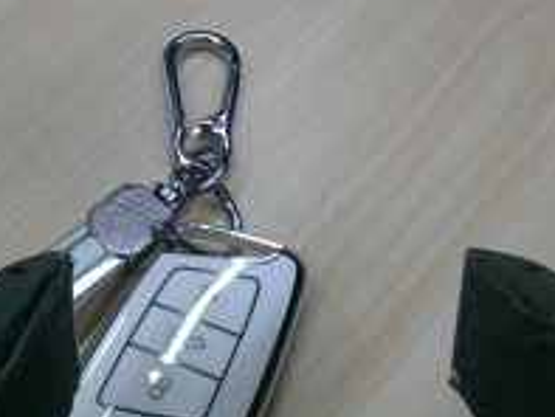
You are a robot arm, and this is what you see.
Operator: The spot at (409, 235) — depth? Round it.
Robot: The camera is 16 cm from the spot at (409, 235).
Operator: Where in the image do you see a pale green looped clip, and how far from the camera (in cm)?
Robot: I can't tell, because I don't see any pale green looped clip.
